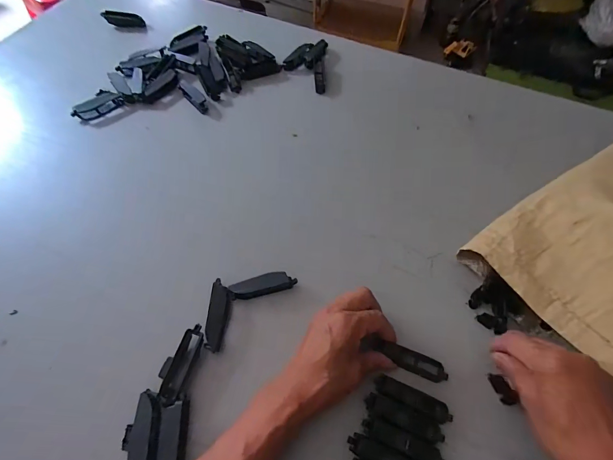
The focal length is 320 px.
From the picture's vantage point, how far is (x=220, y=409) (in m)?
0.317

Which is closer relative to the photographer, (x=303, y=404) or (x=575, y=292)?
(x=303, y=404)

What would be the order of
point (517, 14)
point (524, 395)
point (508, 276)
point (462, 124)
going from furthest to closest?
point (517, 14) → point (462, 124) → point (508, 276) → point (524, 395)

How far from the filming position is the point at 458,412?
31.0 cm

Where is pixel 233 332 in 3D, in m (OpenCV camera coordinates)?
(-0.079, 0.110, 0.347)

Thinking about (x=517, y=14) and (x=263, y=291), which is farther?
(x=517, y=14)

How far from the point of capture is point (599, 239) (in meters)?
0.327

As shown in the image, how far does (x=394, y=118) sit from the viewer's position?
496mm

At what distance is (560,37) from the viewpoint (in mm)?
1280

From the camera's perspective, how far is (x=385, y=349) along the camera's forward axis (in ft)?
1.066

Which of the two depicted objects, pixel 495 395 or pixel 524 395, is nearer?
pixel 524 395

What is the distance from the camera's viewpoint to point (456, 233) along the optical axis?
0.412 metres

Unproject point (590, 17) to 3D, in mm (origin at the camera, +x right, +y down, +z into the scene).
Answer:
(1045, -783, 1201)

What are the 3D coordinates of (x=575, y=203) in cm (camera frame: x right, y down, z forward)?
(29.4, -2.9, 35.5)

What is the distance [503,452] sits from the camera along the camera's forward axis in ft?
0.970

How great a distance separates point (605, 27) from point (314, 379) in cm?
166.5

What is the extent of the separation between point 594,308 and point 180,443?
1.301 ft

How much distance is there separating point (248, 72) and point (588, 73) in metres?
1.465

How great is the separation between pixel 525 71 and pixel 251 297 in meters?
1.628

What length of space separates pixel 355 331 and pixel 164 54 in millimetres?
547

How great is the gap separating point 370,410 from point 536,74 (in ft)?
5.384

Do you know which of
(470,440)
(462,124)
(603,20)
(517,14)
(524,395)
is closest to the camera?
(524,395)

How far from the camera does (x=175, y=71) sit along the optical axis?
0.531 m
